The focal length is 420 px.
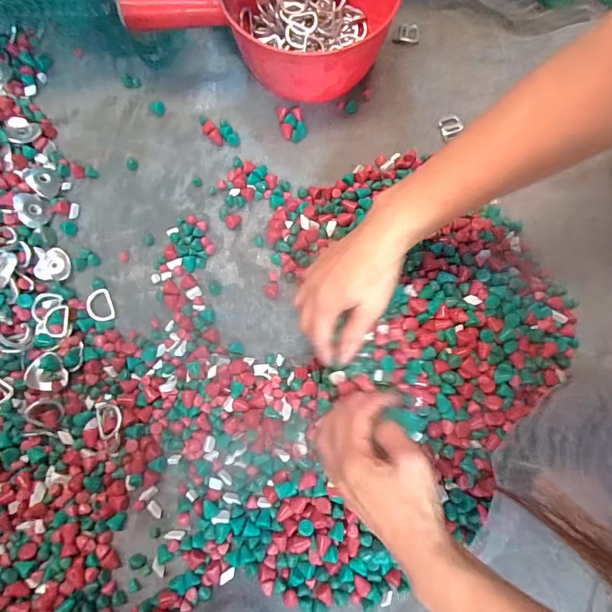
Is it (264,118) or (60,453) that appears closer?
(60,453)

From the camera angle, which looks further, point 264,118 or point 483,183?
point 264,118

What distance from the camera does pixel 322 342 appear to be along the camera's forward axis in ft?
1.210

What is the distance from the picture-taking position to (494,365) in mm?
391

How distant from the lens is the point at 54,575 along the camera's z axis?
0.356 metres

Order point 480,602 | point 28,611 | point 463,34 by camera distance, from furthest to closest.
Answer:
point 463,34, point 28,611, point 480,602

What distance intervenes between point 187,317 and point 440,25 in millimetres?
466

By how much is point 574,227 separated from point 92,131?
0.531 metres

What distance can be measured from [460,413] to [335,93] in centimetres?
36.9

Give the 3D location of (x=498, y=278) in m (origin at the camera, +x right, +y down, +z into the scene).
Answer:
(0.192, -0.027, 0.416)

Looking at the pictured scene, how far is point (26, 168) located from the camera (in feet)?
1.456

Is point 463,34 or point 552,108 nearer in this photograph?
point 552,108

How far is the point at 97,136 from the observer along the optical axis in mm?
459

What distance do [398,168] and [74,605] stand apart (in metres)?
0.518

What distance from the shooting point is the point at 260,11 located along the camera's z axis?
0.490 meters

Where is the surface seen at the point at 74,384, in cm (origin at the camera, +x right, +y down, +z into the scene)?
(-22.4, 7.5, 40.1)

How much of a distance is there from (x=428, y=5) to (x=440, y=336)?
16.93 inches

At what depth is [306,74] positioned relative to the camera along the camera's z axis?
435 mm

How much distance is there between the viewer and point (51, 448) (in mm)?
376

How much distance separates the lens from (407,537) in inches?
11.00

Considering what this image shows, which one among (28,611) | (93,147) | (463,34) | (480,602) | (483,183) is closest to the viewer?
(480,602)

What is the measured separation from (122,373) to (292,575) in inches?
9.69

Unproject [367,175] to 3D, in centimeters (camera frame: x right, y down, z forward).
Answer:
(6.8, -14.5, 46.6)
